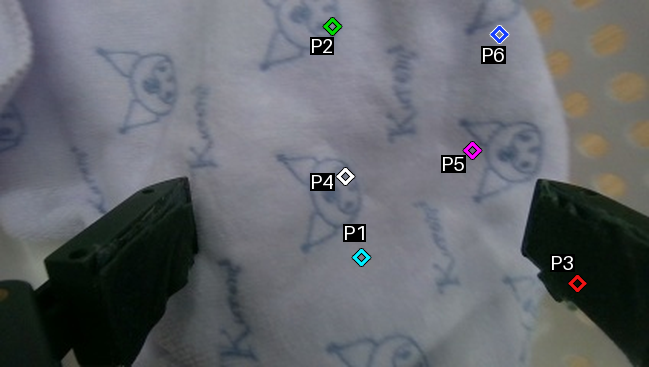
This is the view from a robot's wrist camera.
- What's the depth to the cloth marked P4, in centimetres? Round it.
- Approx. 9 cm
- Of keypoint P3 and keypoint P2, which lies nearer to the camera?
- Keypoint P3
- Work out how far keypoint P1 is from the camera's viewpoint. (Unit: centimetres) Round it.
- Approx. 9 cm
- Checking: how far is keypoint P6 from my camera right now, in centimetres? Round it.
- Approx. 10 cm
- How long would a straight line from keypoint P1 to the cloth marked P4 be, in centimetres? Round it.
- Approx. 2 cm
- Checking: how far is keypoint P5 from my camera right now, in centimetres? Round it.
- Approx. 10 cm
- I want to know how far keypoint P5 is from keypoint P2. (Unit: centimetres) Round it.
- Approx. 6 cm
